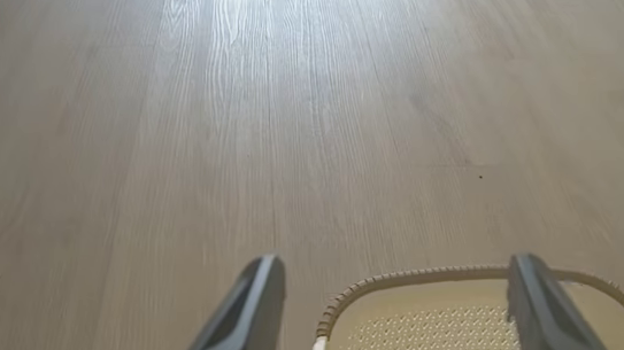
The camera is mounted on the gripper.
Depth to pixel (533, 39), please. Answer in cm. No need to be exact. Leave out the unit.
110
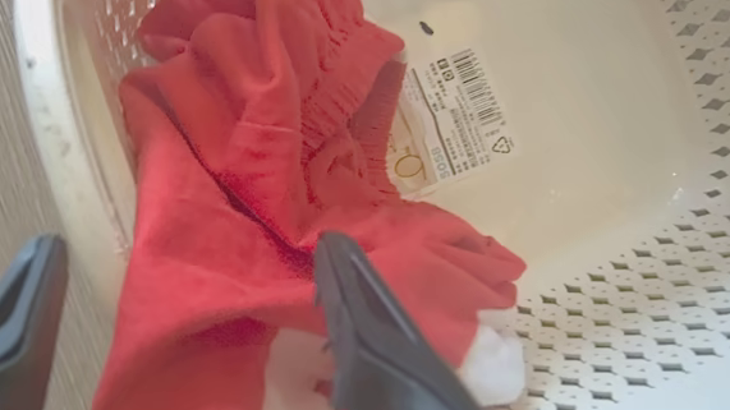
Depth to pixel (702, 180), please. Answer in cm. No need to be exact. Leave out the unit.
33
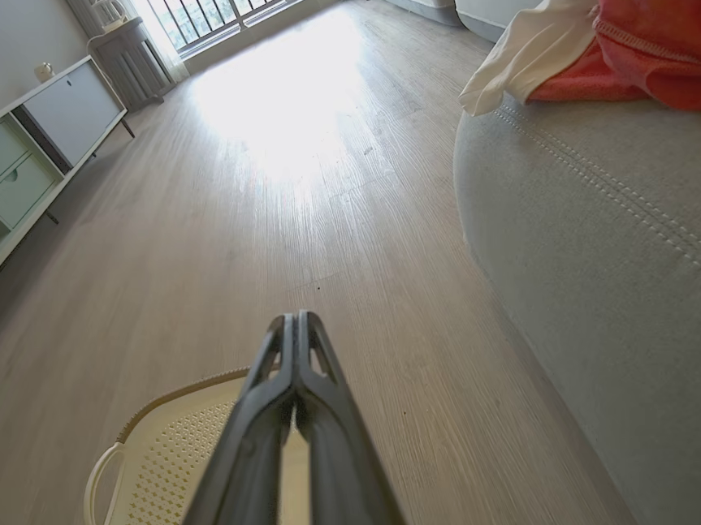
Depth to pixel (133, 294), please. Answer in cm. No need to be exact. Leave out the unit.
105
